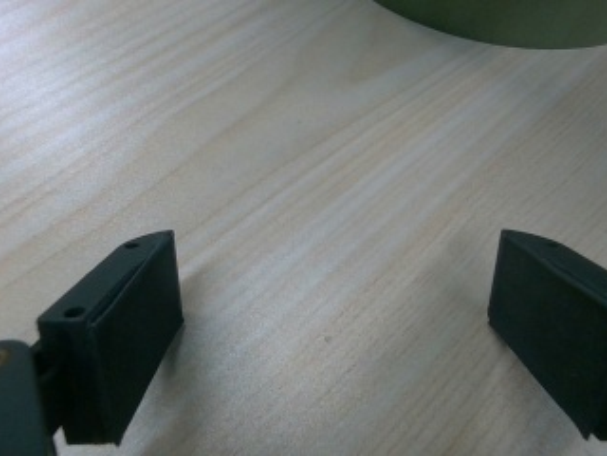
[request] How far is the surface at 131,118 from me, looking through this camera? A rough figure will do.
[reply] 14cm
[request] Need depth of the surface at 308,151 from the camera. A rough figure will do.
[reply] 13cm
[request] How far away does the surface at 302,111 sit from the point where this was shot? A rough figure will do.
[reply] 14cm
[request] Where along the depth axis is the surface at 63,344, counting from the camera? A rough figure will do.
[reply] 6cm
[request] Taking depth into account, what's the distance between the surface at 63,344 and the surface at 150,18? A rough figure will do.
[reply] 14cm
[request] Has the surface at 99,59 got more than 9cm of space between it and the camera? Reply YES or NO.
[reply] YES
